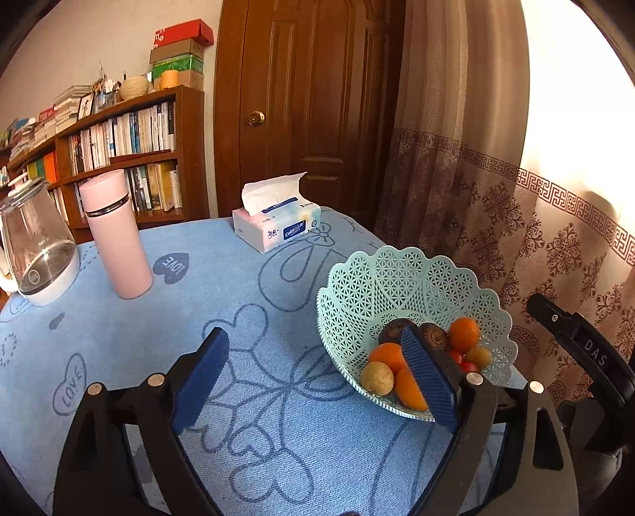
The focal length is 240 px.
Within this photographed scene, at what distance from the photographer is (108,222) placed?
0.201 metres

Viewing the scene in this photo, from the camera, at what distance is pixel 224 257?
350 millimetres

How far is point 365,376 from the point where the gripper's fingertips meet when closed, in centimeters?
7.7

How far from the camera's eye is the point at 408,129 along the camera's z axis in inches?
29.23

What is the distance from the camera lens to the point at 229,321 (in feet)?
0.824

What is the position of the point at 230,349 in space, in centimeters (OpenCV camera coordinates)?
(-8.4, 8.8, 22.3)

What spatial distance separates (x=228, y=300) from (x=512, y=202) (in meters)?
0.709

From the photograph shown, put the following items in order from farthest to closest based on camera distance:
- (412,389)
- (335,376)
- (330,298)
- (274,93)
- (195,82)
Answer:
1. (274,93)
2. (195,82)
3. (330,298)
4. (335,376)
5. (412,389)

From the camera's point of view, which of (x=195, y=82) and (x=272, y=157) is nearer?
(x=195, y=82)

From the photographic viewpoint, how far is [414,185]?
76.1cm

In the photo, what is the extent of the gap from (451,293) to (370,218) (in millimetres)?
995

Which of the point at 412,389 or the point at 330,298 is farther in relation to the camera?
the point at 330,298

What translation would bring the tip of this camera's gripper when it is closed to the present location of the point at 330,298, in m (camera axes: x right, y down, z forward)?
(0.015, 0.002, 0.110)

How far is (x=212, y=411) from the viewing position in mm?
166

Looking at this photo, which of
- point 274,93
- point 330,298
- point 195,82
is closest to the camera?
point 330,298

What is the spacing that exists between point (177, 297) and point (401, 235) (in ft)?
2.568

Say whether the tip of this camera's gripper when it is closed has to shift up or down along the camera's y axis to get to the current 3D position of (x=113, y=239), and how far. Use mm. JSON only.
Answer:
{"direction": "up", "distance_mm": 61}

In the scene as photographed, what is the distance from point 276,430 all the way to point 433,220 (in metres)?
0.779

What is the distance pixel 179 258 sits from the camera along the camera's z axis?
13.37 inches

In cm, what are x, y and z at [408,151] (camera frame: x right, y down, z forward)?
(33.6, -39.6, 76.9)

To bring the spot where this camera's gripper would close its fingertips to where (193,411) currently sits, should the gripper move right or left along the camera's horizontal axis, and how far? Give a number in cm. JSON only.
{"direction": "left", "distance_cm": 4.3}

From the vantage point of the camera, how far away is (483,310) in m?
0.235

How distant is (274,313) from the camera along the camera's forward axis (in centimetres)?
26.8

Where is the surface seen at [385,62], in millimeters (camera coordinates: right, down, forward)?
(324, -914, 804)

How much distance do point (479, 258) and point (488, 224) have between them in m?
0.134

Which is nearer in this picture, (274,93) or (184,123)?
(184,123)

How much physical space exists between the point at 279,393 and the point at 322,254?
0.228 metres
